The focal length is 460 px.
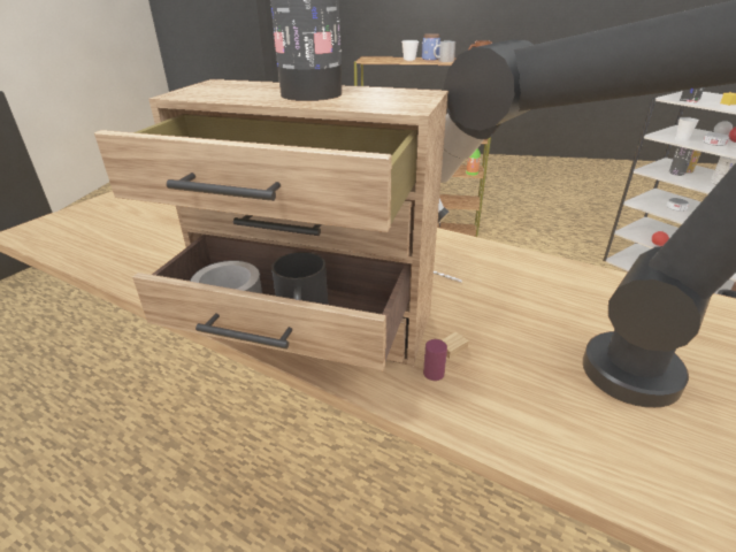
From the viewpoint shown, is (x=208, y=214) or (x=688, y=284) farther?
(x=208, y=214)

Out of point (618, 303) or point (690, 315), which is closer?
point (690, 315)

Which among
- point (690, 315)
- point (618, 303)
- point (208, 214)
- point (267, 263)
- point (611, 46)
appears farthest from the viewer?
point (267, 263)

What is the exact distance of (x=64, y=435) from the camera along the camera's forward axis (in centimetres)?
153.7

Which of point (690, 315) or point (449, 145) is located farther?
point (449, 145)

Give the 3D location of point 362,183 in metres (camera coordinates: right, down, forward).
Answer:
(-0.005, -0.097, 0.485)

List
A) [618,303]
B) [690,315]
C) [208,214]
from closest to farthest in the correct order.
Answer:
[690,315] → [618,303] → [208,214]

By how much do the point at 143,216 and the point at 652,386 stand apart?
4.041 ft

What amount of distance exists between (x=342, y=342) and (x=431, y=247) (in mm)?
256

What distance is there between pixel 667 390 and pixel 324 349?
0.497 meters

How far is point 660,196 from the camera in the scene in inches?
92.29

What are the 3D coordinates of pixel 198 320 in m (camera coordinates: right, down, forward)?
(-0.239, 0.062, 0.654)

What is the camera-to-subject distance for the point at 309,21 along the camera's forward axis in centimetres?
57.8

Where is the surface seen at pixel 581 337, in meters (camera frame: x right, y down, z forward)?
(0.379, 0.109, 0.824)

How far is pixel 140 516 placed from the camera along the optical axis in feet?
4.262

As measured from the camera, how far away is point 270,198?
486 mm

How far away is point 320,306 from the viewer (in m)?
0.583

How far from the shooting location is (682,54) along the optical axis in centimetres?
50.3

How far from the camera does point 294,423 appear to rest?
1.569 metres

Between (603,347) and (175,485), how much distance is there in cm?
125.0

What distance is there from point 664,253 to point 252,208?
1.763 feet

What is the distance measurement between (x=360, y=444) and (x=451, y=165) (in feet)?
3.410

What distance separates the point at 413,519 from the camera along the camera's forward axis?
1.286m
